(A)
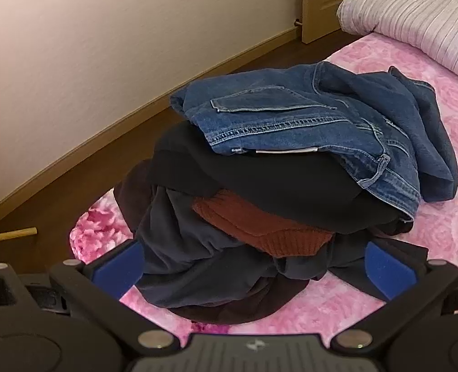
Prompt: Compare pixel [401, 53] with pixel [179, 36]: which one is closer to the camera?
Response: pixel [401, 53]

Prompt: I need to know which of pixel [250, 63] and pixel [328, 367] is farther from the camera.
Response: pixel [250, 63]

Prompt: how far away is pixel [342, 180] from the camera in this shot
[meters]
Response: approximately 0.399 meters

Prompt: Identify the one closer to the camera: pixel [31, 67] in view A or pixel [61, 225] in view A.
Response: pixel [31, 67] in view A

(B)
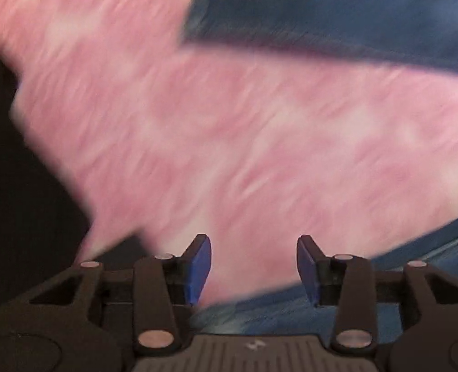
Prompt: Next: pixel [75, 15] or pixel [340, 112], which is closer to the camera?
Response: pixel [340, 112]

